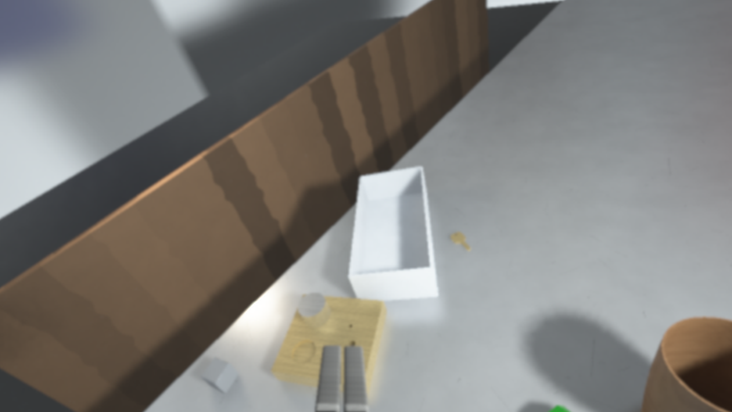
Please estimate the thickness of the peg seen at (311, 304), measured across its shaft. Approximately 0.038m.
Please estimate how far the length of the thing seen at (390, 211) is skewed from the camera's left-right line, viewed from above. Approximately 87°.
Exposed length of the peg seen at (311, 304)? Approximately 0.026m.
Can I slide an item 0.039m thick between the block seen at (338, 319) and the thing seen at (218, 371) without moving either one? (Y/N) Y.
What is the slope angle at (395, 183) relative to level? Approximately 90°.
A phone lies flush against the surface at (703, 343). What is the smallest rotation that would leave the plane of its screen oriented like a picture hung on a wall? Approximately 2°.
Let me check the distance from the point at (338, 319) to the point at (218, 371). Approximately 0.169m.
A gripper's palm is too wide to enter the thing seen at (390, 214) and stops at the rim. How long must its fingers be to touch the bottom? Approximately 0.055m.
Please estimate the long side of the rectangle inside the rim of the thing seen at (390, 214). Approximately 0.227m.
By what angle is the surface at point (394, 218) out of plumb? Approximately 90°.
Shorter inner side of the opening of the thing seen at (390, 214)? Approximately 0.106m.
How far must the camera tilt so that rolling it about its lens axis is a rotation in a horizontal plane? Approximately 52°.
